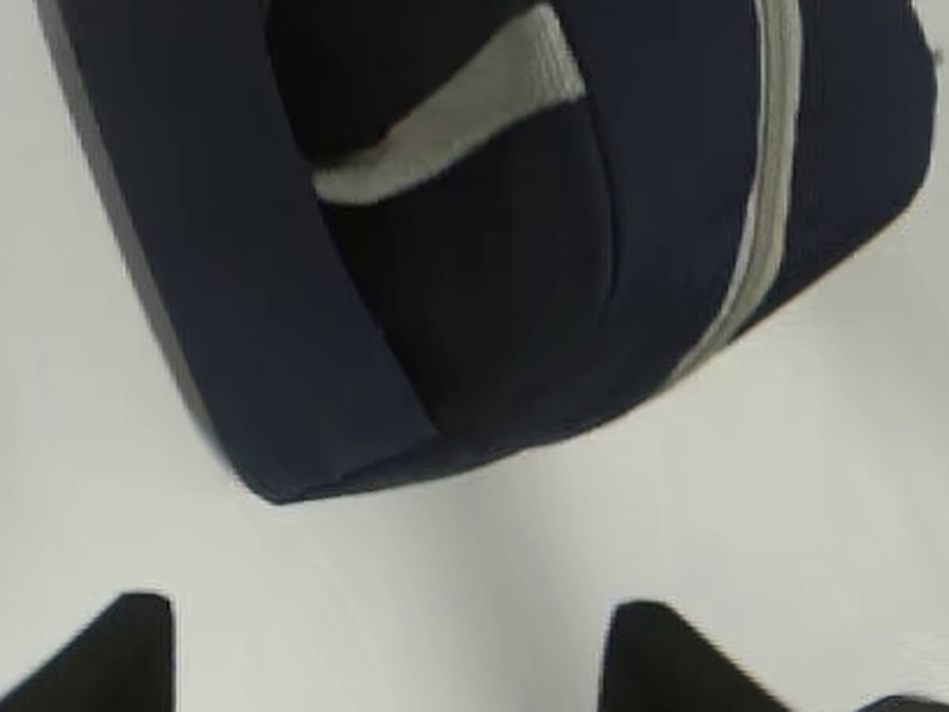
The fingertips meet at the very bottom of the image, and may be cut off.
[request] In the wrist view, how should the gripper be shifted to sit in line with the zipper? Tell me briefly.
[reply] 90 mm right and 57 mm up, then it's aligned.
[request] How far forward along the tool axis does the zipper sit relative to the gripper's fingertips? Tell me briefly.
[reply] Something like 182 mm.
